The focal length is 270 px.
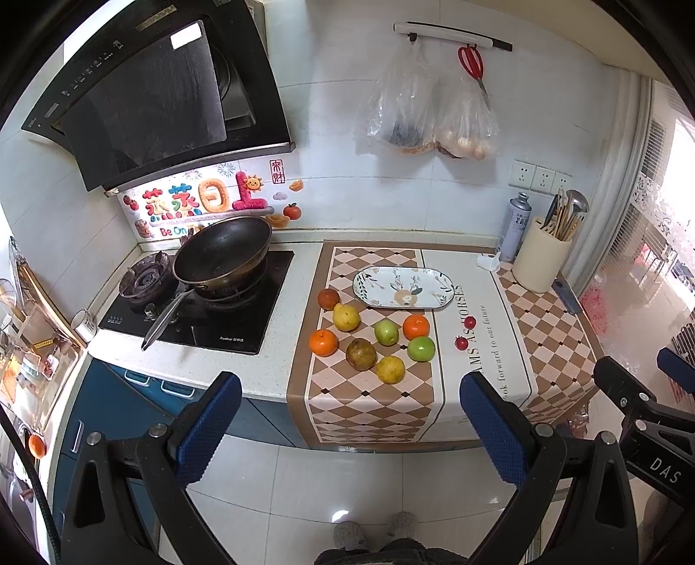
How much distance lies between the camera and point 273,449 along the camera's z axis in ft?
3.597

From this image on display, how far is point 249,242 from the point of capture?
0.750 m

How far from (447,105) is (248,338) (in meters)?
0.775

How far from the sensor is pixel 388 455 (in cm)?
106.9

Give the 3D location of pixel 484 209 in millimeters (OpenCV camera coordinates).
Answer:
(449, -284, 769)

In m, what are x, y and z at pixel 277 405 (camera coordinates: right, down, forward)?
(-0.165, 0.253, 0.557)

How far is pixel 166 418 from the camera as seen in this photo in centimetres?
91.3

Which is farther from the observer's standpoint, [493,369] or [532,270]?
[532,270]

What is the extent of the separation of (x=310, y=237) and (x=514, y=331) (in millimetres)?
706

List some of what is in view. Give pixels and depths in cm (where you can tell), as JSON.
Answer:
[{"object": "spray can", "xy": [516, 226], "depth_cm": 70.2}, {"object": "lemon", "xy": [390, 369], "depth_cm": 50.6}, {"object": "utensil holder", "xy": [541, 260], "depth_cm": 62.6}, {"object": "black wok", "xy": [221, 256], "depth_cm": 75.4}, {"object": "yellow pear", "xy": [346, 317], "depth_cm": 59.5}, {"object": "range hood", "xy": [152, 104]}]

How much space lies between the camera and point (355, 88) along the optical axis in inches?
21.32

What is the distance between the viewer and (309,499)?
36.38 inches

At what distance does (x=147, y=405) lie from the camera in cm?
82.0

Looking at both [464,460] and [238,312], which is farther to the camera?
[464,460]

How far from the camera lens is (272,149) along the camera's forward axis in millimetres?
598

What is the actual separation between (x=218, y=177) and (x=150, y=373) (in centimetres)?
64.1

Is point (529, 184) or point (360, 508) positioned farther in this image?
point (360, 508)

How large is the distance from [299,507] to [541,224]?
142.8 centimetres
